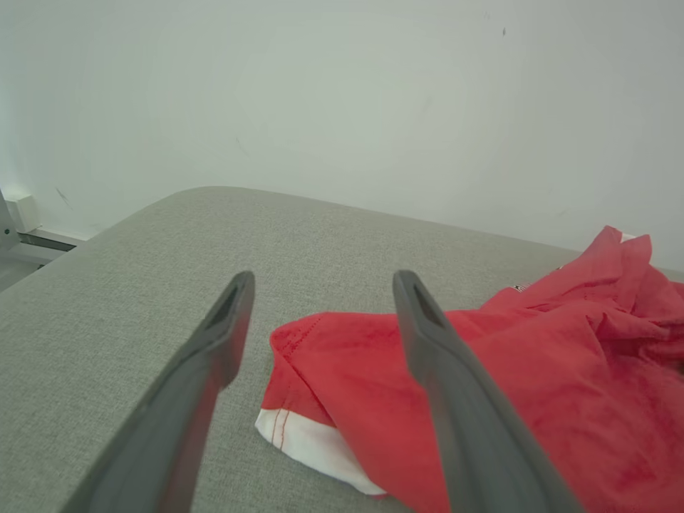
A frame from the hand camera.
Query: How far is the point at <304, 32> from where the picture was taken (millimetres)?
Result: 550 millimetres.
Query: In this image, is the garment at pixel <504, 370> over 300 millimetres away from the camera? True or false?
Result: False.
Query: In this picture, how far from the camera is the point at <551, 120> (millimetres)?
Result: 548 millimetres.
